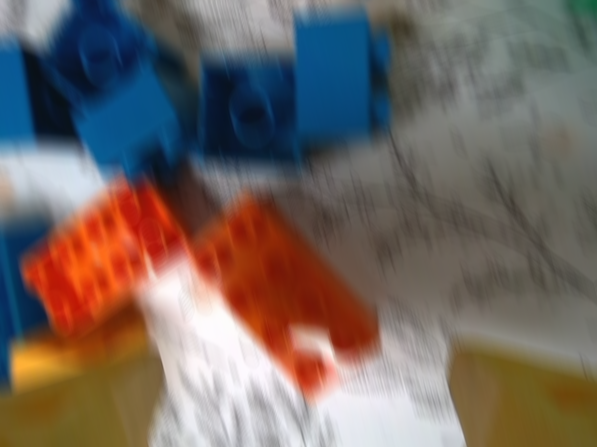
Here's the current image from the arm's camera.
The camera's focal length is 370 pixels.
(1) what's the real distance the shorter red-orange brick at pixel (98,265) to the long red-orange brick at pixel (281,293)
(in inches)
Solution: approx. 2.7 inches
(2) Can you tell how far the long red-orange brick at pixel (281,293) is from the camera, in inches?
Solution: approx. 4.5 inches
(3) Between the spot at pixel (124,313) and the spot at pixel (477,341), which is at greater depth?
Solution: the spot at pixel (124,313)
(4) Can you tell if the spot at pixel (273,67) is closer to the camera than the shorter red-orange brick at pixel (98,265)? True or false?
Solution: true
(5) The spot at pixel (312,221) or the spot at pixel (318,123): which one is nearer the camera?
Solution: the spot at pixel (318,123)
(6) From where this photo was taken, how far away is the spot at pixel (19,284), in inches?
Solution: approx. 5.3 inches
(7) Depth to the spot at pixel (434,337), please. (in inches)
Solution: approx. 5.1 inches
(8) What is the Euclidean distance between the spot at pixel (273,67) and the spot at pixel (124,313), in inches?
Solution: approx. 4.5 inches
